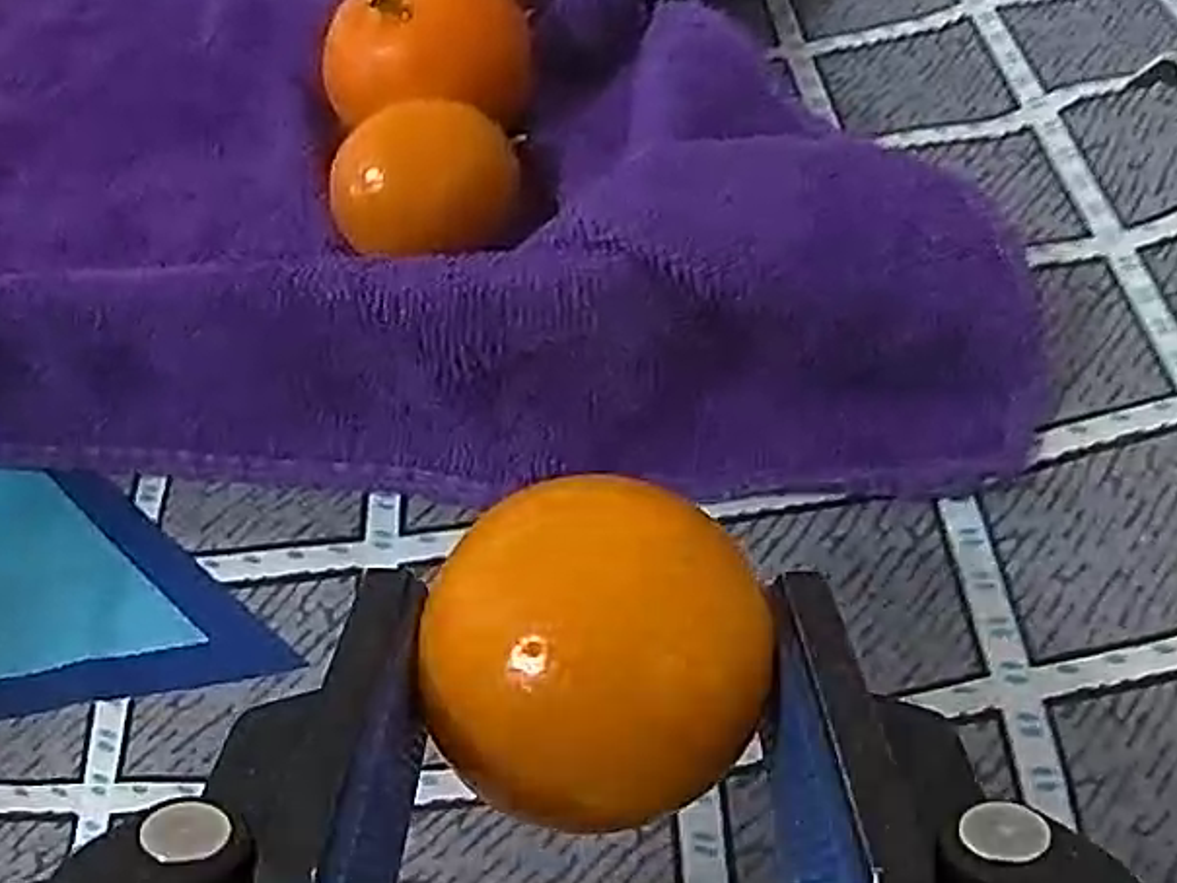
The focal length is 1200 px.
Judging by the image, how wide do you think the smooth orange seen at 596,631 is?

Width-wise, the smooth orange seen at 596,631 comes in at 1.2 inches.

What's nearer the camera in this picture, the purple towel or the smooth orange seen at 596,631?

Of the purple towel and the smooth orange seen at 596,631, the shallower in depth is the smooth orange.

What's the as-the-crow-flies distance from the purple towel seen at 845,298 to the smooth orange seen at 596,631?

A straight line from the purple towel seen at 845,298 to the smooth orange seen at 596,631 would be 3.0 inches long.

